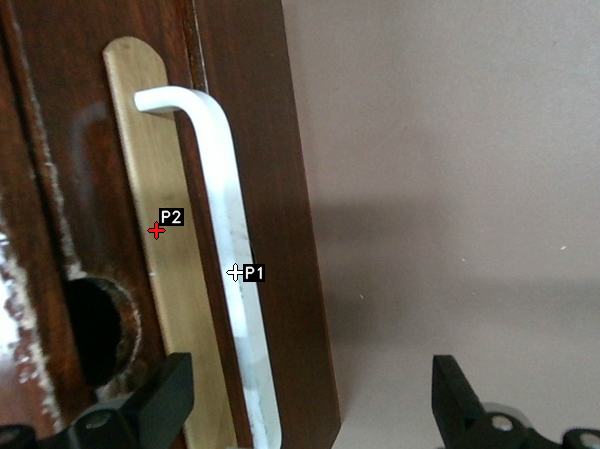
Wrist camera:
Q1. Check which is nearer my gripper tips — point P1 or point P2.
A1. Considering point P1 and point P2, the one nearest the gripper tips turns out to be point P1.

